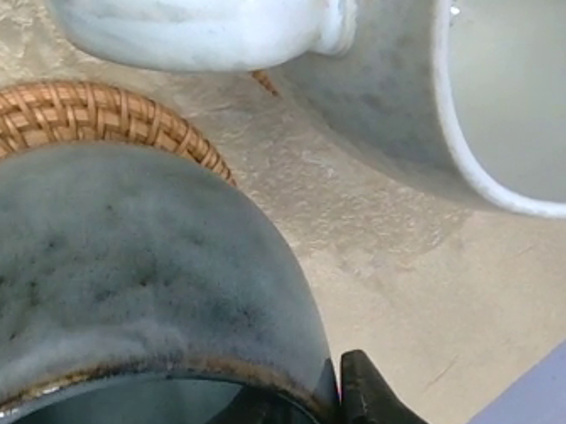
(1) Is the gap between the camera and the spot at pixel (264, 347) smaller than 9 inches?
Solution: yep
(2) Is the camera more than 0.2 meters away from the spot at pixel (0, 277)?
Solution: nope
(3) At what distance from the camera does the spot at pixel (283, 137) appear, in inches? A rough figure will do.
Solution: Its depth is about 8 inches.
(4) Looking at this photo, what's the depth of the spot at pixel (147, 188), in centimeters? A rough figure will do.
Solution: 12 centimeters, roughly.
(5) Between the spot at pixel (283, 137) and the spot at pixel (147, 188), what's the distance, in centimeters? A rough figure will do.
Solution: Straight line: 9 centimeters.
